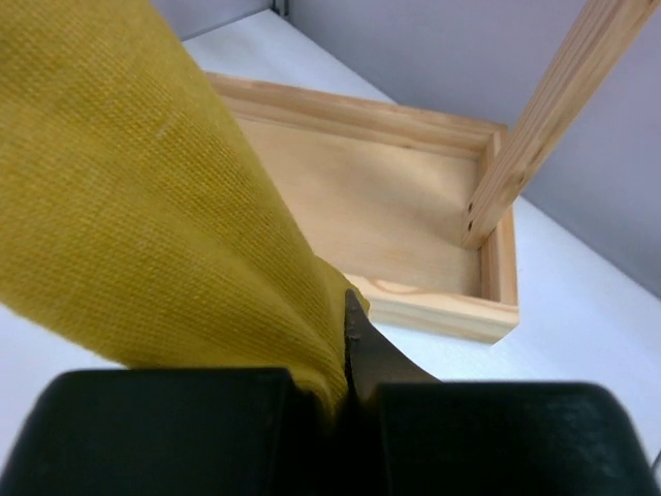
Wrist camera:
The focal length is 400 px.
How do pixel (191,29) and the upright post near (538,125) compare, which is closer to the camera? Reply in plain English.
Between pixel (191,29) and the upright post near (538,125), the one more in the foreground is the upright post near (538,125).
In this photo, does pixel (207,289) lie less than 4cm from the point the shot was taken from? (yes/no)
No
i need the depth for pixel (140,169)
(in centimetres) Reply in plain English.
The camera is separated from pixel (140,169) by 6.4cm.
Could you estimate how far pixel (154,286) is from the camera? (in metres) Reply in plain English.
Pixel (154,286) lies at roughly 0.061m from the camera.
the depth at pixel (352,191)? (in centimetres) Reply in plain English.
Pixel (352,191) lies at roughly 43.8cm from the camera.
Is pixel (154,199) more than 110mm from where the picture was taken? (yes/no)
No
